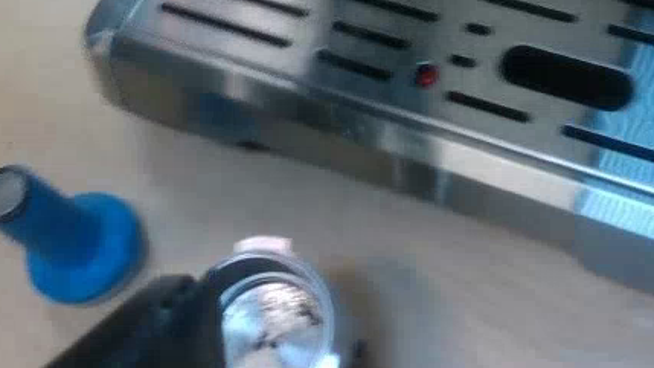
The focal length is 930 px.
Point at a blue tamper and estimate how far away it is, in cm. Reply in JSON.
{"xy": [64, 238], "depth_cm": 38.8}
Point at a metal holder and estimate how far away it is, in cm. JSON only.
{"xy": [278, 330], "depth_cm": 34.7}
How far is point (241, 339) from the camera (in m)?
0.346
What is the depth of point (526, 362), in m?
0.372
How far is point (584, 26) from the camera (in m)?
0.373
